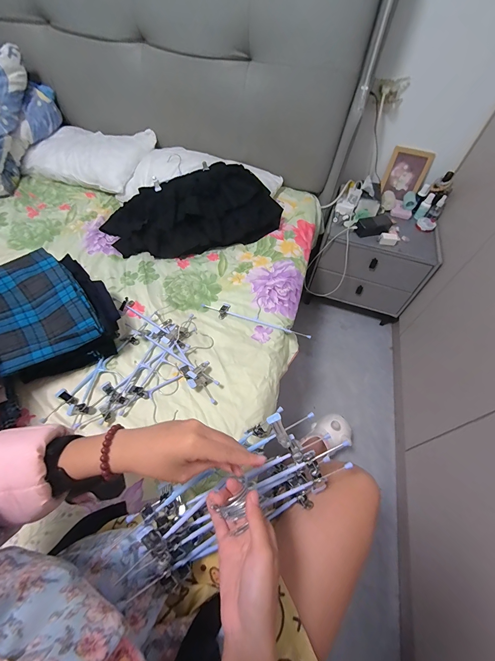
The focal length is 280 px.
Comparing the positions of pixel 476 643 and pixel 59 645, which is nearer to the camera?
pixel 59 645

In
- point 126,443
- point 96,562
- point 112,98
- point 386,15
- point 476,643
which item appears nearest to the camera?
point 126,443

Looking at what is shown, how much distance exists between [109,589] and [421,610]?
2.550 feet

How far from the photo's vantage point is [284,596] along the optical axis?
34.4 cm

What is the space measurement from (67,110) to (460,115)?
1652 millimetres

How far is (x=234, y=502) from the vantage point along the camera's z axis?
325mm

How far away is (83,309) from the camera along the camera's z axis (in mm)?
603

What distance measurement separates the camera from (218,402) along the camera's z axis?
612mm

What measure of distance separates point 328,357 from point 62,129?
1.37m

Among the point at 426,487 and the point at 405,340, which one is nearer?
the point at 426,487

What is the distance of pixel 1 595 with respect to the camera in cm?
19.4

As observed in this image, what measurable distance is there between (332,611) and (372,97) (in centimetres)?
130.6

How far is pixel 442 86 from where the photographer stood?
127.1cm

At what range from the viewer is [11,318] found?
0.58 m

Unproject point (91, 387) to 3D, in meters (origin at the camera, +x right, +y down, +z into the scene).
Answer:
(-0.338, 0.123, 0.615)

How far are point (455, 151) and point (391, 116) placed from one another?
0.53 m

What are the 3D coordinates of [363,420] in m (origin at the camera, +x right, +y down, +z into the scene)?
(0.436, 0.337, 1.066)

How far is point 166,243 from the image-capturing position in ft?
2.89

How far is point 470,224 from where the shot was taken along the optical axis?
0.90m

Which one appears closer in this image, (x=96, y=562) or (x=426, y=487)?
(x=96, y=562)

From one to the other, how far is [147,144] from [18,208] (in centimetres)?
49.7

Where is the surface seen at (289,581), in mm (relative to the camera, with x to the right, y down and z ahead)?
(53, 313, 354)

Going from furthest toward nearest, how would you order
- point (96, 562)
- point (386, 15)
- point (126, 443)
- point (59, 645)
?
1. point (386, 15)
2. point (96, 562)
3. point (126, 443)
4. point (59, 645)
